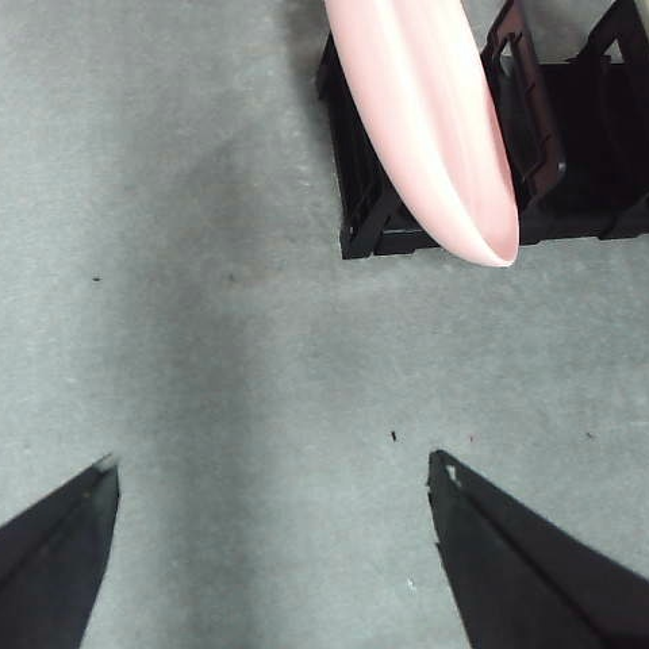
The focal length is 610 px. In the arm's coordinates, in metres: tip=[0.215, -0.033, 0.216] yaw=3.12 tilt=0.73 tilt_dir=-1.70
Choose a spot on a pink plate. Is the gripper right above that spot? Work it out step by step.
Pink plate: at (410, 61)
Going straight down, the gripper lands at: (239, 526)
Gap right in the image ≈ 0.055 m
Gap up in the image ≈ 0.157 m
Image right, in the arm's axes = (cos(yaw), sin(yaw)) = (cos(3.12), sin(3.12)) = (-1.000, 0.022)
Image up, in the arm's axes = (-sin(yaw), cos(yaw)) = (-0.022, -1.000)
Move = gap right · image right + gap up · image up = 0.055 · (-1.000, 0.022) + 0.157 · (-0.022, -1.000) = (-0.058, -0.156) m
Goal = tip + move = (0.215, -0.033) + (-0.058, -0.156) = (0.157, -0.189) m
Length of the move = √((-0.058)² + (-0.156)²) = 0.166 m
Lined up (within 0.02 m)? 0.166 ≥ 0.02, so no
